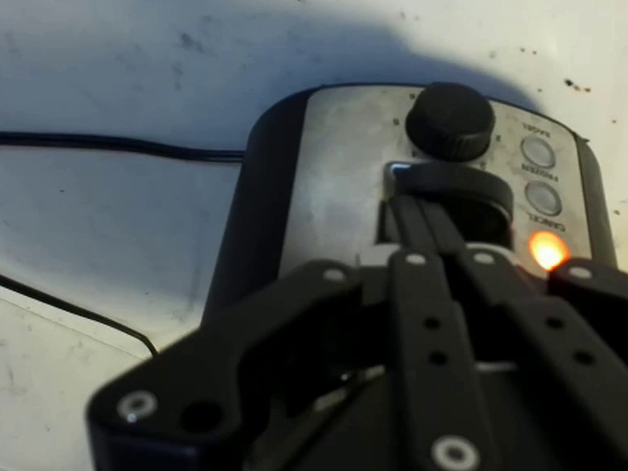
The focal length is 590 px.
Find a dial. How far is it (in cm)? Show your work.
Pixel: (451, 120)
Opposite edges: (409, 111), (492, 133)
Apparent size = sqrt((492 - 409)^2 + (133 - 111)^2) = 86 px
True size ≈ 2.8 cm
Distance = focal length * true size / apparent size = 590 * 2.8 / 86 = 19.2 cm
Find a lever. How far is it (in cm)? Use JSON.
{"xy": [478, 184], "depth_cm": 17.7}
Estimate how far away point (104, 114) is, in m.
0.273
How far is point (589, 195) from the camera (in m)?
0.208
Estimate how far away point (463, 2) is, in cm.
20.1
